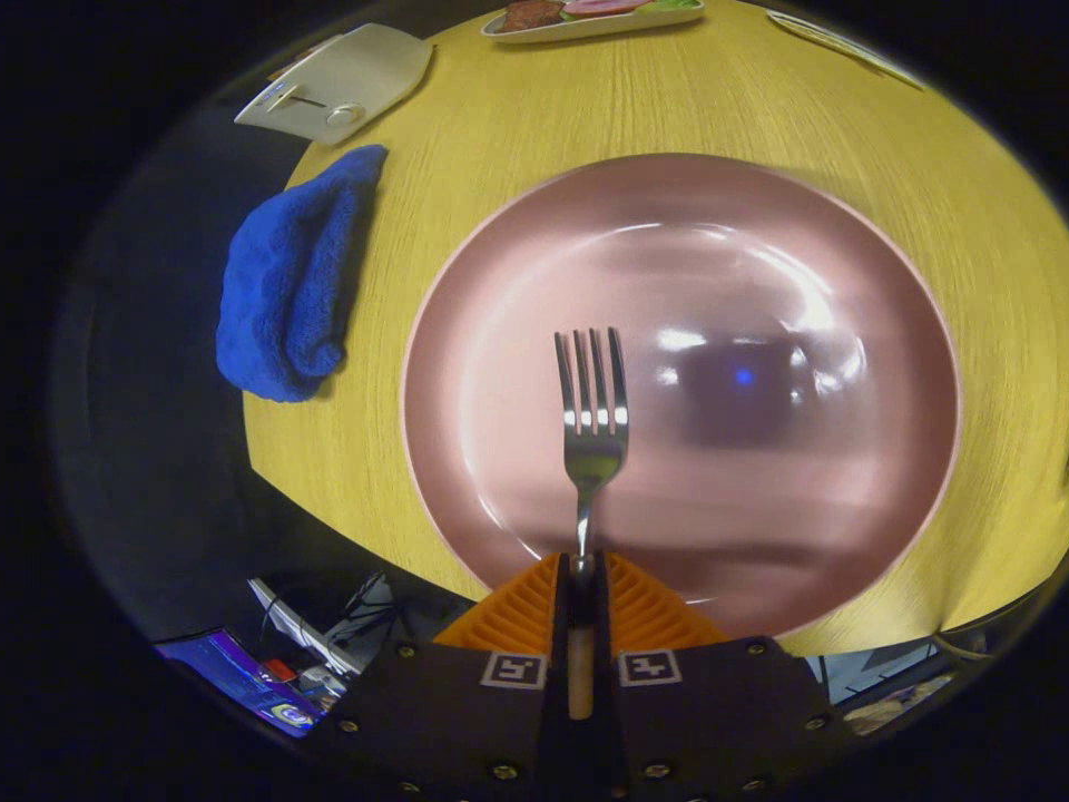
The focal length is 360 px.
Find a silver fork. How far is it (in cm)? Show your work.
Location: (598, 424)
Endpoints: (565, 454), (626, 449)
Span in the image = √((626 - 565)² + (454 - 449)²) = 61 px
Actual span ≈ 2.3 cm
Depth = focal length × actual span / span in the image = 360 × 2.3 / 61 = 13.6 cm
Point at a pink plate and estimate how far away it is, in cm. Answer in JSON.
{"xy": [771, 499], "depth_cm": 11.5}
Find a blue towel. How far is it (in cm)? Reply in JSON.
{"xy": [315, 226], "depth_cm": 13.3}
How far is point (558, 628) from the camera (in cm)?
8.3
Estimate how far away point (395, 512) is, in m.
0.187
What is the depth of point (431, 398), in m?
0.138
